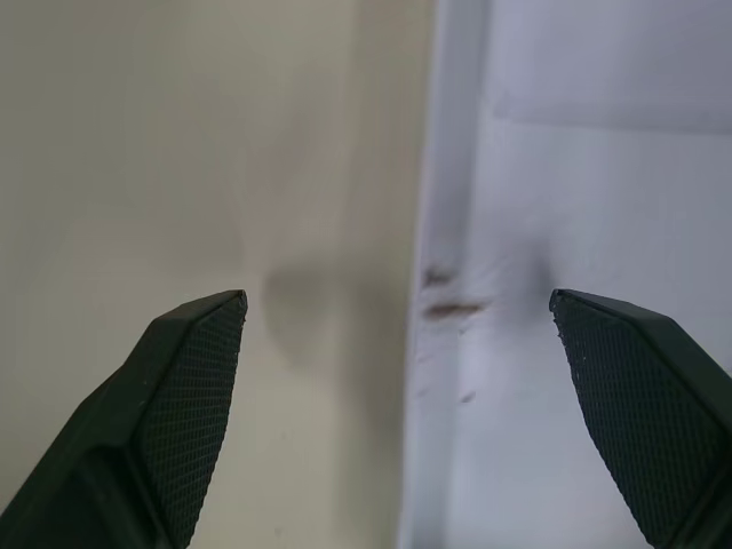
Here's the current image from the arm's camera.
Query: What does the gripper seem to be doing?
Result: Moving open-fingered near a white surface; the exact task isn't clear
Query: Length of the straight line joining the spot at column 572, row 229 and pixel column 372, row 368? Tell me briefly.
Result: Straight line: 0.058m.
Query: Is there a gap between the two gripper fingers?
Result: Yes, the two fingers are apart with nothing held between them.
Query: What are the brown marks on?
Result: The white surface, near its edge
